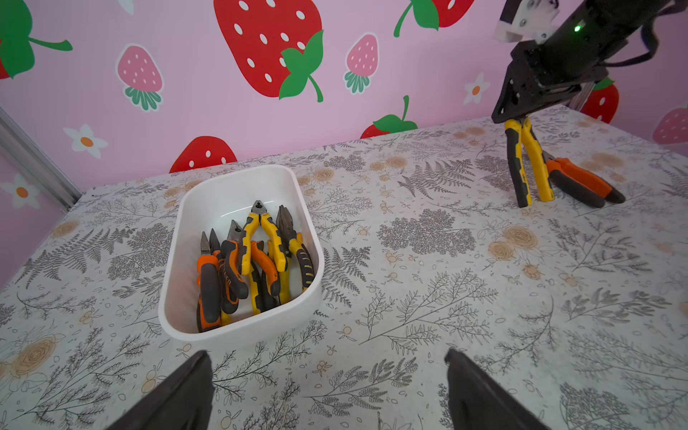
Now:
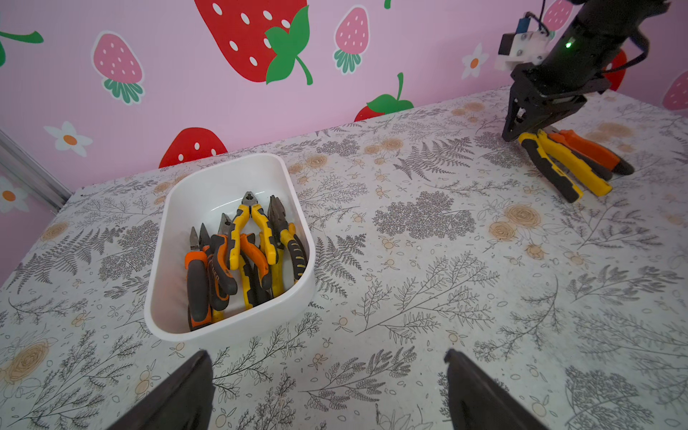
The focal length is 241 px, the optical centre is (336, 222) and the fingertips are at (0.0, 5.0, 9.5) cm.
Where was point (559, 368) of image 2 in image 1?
[554, 384]
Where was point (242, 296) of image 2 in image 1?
[250, 301]
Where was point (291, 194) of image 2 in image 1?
[300, 205]
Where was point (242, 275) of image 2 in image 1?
[251, 281]
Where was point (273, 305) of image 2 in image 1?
[281, 312]
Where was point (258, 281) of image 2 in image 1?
[266, 287]
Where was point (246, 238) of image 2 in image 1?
[255, 245]
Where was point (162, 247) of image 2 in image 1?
[175, 250]
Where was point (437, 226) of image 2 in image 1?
[439, 242]
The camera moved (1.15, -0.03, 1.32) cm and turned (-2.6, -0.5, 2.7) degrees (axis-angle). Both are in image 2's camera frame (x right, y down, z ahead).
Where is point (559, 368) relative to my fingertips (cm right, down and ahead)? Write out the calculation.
Match in image 1: (554, 384)
Lens distortion: small
Corrected for the turn = (554, 384) rotated by (2.6, 0.5, -2.7) degrees = (559, 360)
Shift in y = 360 - 368 = -8 px, too small to triangulate
Depth ~ 20.0 cm
Right of the camera ~ 18.7 cm
Down from the camera ~ 11.3 cm
Offset = (right, down, depth) - fingertips = (18.7, 11.3, 20.0) - (0.0, 5.0, 9.5) = (18.7, 6.3, 10.5) cm
Between the fingers? no
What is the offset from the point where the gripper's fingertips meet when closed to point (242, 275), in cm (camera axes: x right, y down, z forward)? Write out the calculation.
Match in image 1: (251, 281)
Lens distortion: small, but non-square pixels can throw off triangulation
Depth ~ 27.6 cm
Right of the camera ~ -10.7 cm
Down from the camera ~ 5.6 cm
Offset = (right, down, depth) - fingertips = (-10.7, 5.6, 27.6) - (0.0, 5.0, 9.5) = (-10.7, 0.6, 18.1) cm
Between the fingers? no
